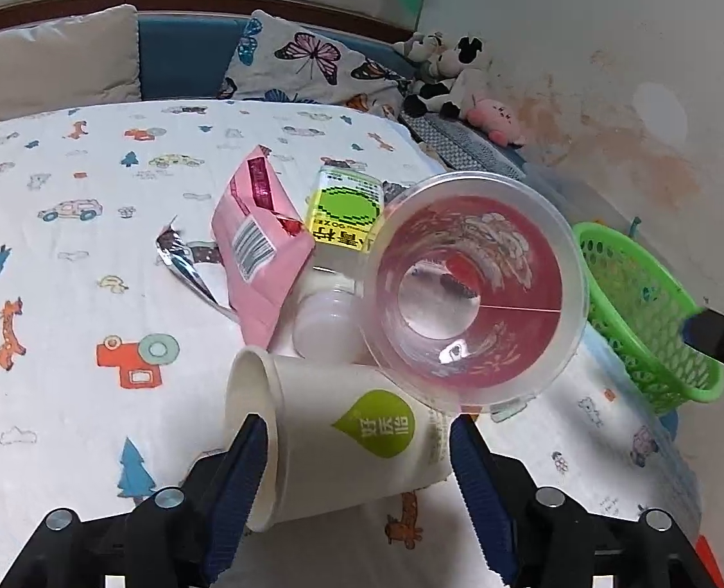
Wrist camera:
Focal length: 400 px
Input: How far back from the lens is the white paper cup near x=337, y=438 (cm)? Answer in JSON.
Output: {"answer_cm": 11.3}
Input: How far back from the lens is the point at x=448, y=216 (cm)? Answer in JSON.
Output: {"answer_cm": 15.9}
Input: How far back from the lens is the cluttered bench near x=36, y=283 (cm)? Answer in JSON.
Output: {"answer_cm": 18.1}
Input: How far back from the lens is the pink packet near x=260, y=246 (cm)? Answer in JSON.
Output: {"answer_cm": 18.2}
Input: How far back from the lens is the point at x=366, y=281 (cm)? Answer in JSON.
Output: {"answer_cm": 14.3}
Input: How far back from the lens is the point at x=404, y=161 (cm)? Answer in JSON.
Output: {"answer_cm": 46.9}
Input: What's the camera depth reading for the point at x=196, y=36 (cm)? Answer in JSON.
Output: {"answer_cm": 89.4}
